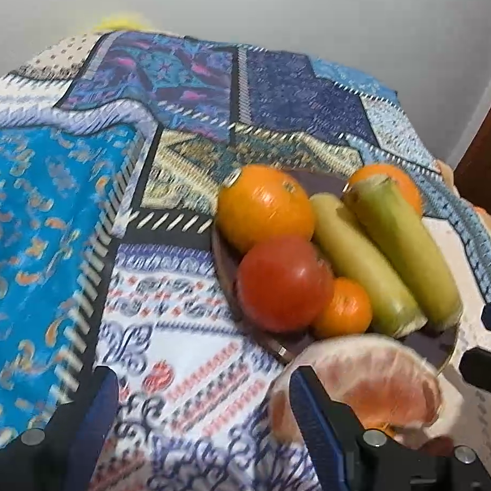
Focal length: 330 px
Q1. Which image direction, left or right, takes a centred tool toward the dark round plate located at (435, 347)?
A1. right

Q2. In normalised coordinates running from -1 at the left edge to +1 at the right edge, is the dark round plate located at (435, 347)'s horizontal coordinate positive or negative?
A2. positive

